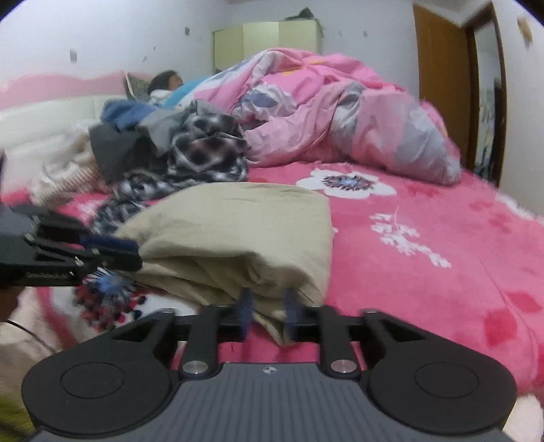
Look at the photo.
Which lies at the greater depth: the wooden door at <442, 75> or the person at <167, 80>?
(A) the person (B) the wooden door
(B) the wooden door
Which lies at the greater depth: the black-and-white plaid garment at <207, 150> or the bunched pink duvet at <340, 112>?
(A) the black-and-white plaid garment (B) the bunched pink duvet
(B) the bunched pink duvet
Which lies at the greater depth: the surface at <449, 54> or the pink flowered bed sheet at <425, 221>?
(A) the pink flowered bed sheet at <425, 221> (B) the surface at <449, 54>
(B) the surface at <449, 54>
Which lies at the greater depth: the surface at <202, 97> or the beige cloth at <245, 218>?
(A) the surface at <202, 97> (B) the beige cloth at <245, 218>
(A) the surface at <202, 97>
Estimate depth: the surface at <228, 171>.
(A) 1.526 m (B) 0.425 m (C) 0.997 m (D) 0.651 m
(D) 0.651 m
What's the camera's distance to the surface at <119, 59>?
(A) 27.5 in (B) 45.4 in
(B) 45.4 in
